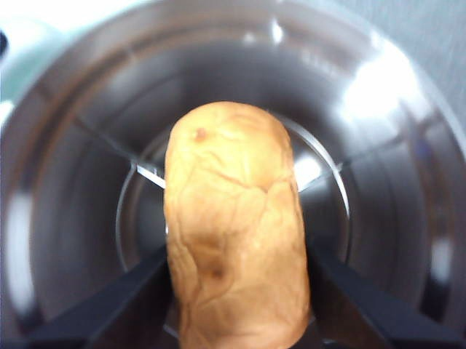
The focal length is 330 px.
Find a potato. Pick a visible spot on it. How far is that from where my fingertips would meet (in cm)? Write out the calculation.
Where the fingertips would meet: at (241, 252), depth ≈ 12.3 cm
Potato: at (238, 265), depth ≈ 9.6 cm
Ahead = object depth − fingertip depth = 9.6 − 12.3 = -2.7 cm
Right of the fingertips ≈ -0.1 cm
Down from the fingertips ≈ -0.3 cm
Total distance = √(ahead² + right² + down²) = √((-2.7)² + (-0.1)² + (-0.3)²) = 2.7 cm
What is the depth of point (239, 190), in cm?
9.8
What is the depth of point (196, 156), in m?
0.10
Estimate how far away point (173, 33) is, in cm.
15.2
